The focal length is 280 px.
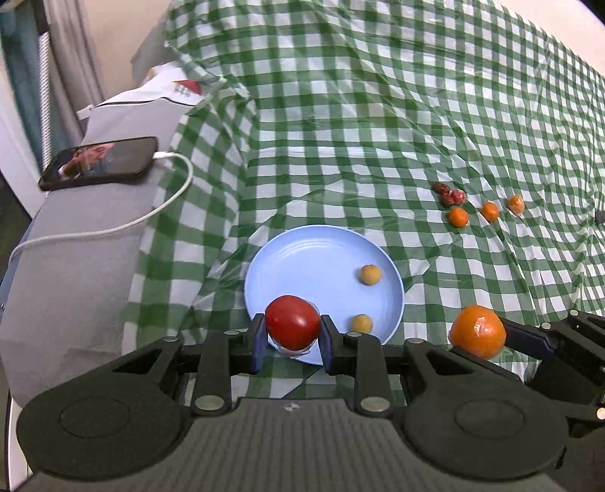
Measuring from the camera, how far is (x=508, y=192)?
0.497m

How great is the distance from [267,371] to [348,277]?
16.1 centimetres

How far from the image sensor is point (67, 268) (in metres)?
0.191

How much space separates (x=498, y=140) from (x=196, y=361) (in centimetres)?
78.5

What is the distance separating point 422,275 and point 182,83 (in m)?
0.519

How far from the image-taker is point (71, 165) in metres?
0.251

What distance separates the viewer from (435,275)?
378 mm

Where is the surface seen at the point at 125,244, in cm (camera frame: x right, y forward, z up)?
(-16.3, 23.7, 0.8)

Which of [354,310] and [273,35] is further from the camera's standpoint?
[273,35]

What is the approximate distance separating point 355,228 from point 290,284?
0.467 feet

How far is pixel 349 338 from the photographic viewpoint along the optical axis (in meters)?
0.105

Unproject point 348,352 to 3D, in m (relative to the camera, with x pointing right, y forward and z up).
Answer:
(0.020, 0.099, -0.037)

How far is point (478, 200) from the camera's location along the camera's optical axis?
1.566 feet

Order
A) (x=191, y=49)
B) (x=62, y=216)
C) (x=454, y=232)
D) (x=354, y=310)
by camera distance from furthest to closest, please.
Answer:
(x=191, y=49)
(x=454, y=232)
(x=354, y=310)
(x=62, y=216)

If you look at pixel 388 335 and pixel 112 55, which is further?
pixel 112 55

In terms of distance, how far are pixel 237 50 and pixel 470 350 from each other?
0.645m

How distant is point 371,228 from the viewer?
1.407ft

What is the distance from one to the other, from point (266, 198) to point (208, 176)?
0.111m

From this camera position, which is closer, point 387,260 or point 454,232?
point 387,260

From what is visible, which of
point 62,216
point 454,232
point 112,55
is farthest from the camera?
point 112,55

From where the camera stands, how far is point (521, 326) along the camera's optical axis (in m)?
0.133

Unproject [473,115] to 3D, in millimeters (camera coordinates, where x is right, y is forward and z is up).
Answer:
(451, 541, 346)

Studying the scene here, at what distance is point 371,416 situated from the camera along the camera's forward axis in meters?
0.056
